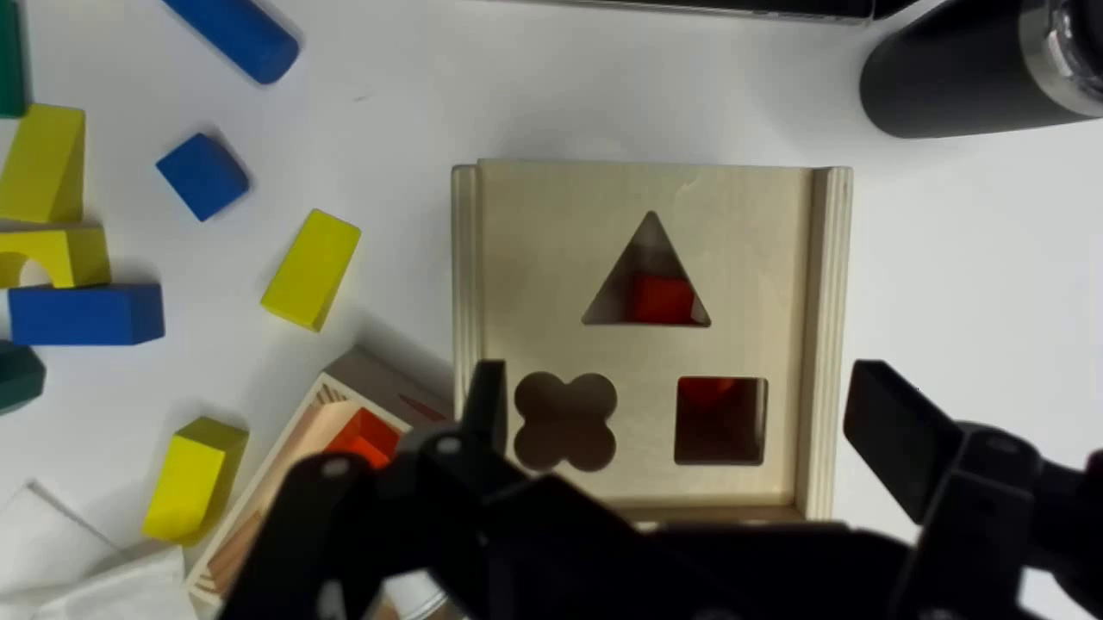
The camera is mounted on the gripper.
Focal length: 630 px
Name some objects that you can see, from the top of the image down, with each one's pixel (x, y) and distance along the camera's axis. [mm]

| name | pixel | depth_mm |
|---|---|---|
| black metal tumbler | [964, 67] | 266 |
| green block | [13, 102] | 328 |
| blue cube block | [206, 176] | 329 |
| yellow block | [41, 179] | 328 |
| yellow block | [72, 257] | 324 |
| yellow block | [302, 291] | 341 |
| blue rectangular block | [115, 314] | 325 |
| wooden shape sorter box | [668, 337] | 233 |
| green block | [21, 374] | 342 |
| red block | [703, 393] | 261 |
| wooden shape sorter box | [358, 403] | 368 |
| yellow block | [199, 469] | 339 |
| white tissue | [44, 550] | 370 |

